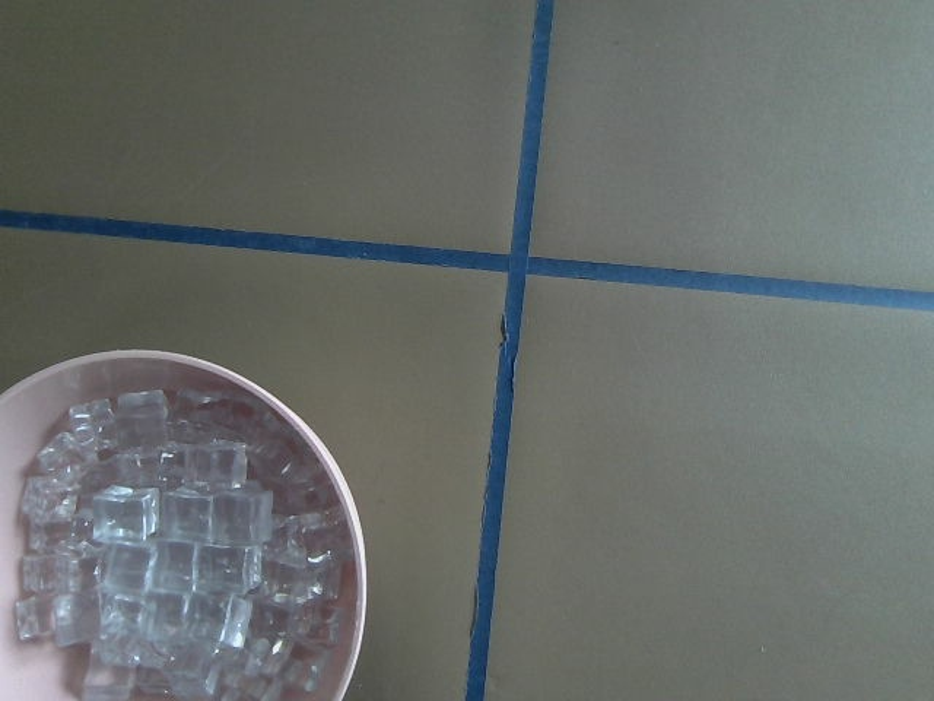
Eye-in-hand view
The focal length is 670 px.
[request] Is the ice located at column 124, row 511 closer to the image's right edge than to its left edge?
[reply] no
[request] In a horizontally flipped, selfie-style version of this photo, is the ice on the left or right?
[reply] right
